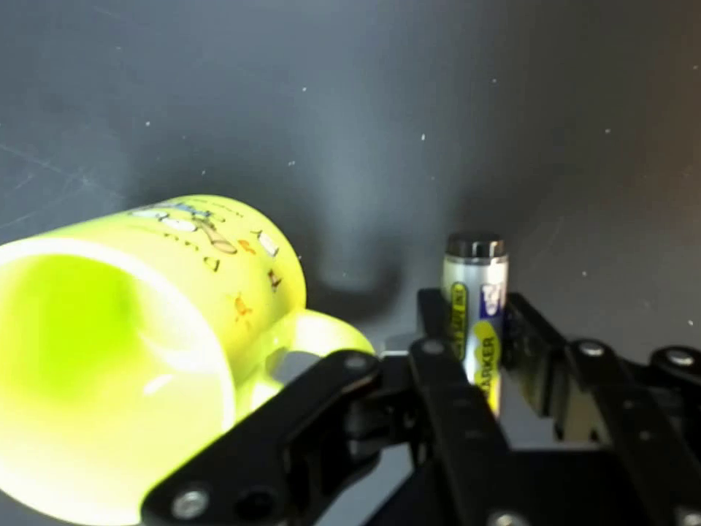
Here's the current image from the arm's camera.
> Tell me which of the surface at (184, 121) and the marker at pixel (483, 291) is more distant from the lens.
the surface at (184, 121)
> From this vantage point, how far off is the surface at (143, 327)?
about 239 millimetres
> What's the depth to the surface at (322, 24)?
about 203 millimetres
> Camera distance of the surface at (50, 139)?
about 230 millimetres
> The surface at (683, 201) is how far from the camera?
about 202 millimetres
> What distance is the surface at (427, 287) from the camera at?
about 225 millimetres
